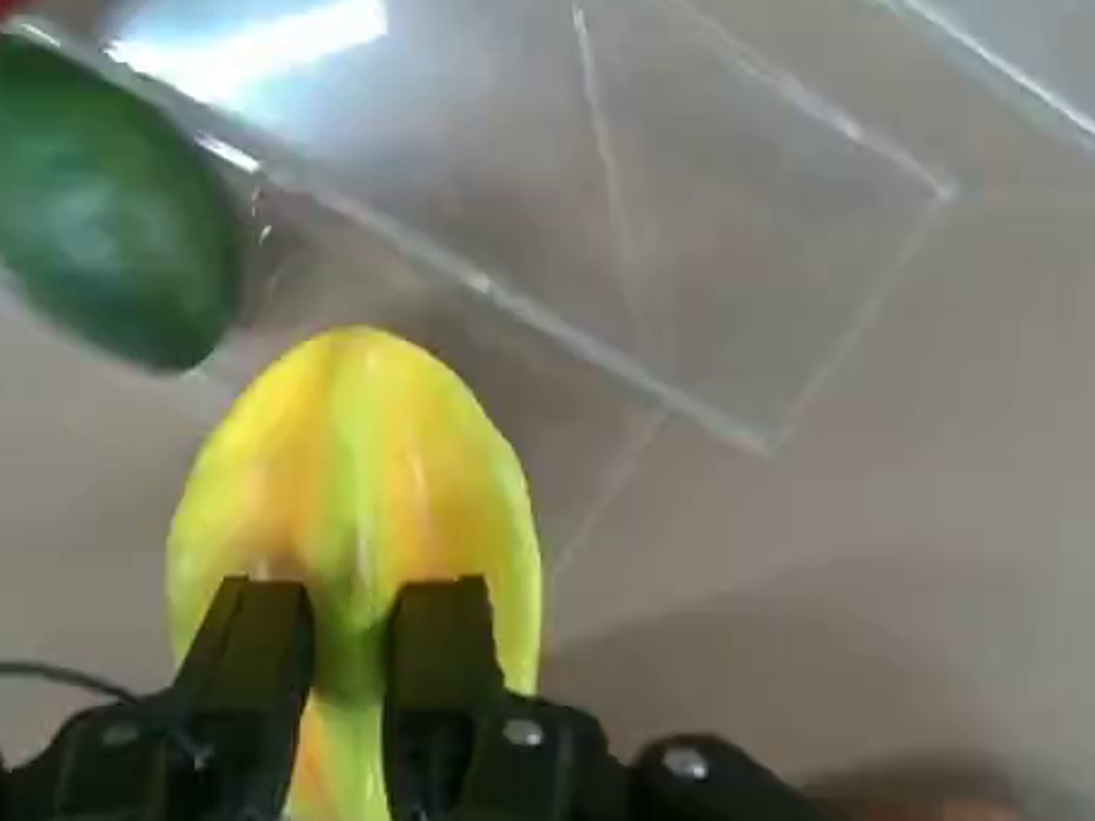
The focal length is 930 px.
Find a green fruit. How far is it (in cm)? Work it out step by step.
Pixel: (94, 226)
Endpoints: (10, 276), (163, 114)
Size in the image = sqrt((163 - 10)**2 + (276 - 114)**2) = 223 px
True size ~ 5.5 cm
Depth = focal length * true size / size in the image = 930 * 5.5 / 223 = 22.9 cm
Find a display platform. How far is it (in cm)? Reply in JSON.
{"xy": [647, 154], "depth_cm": 30.5}
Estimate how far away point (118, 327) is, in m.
0.228
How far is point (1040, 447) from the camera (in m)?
0.341
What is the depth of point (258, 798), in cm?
11.3
